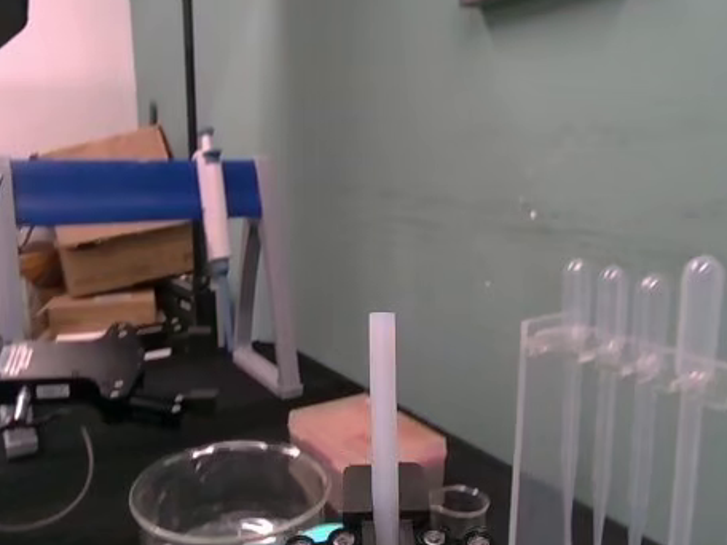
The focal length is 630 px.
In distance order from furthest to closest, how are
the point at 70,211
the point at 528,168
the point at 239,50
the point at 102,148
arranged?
the point at 102,148
the point at 239,50
the point at 528,168
the point at 70,211

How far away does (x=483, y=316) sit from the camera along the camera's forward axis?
94.7 centimetres

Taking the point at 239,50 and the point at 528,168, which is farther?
the point at 239,50

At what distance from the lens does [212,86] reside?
1.763 m

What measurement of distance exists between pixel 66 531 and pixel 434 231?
70.6 centimetres

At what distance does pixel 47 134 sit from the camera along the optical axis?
7.937ft

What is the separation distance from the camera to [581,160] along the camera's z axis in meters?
0.773

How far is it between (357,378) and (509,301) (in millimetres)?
461

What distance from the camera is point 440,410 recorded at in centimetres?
105.9

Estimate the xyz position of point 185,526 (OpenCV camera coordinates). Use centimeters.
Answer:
(-9.0, 12.9, 31.6)

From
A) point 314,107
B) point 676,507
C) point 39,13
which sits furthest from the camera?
point 39,13

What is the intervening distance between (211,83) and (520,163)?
119.0cm

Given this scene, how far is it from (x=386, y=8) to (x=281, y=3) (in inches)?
15.97

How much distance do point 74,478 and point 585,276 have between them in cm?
44.7

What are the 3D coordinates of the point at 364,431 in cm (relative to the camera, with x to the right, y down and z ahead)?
(0.0, 12.7, 50.6)

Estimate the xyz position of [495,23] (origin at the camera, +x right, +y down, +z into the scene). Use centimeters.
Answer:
(18.1, -34.5, 86.4)

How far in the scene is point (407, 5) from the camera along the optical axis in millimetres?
1019

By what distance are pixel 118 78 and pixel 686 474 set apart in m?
2.665

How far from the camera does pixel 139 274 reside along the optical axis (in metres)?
1.837

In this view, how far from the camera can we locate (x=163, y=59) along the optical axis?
87.37 inches

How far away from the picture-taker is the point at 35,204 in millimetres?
589

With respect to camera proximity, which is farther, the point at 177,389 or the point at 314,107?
the point at 314,107

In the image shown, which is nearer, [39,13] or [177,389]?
[177,389]
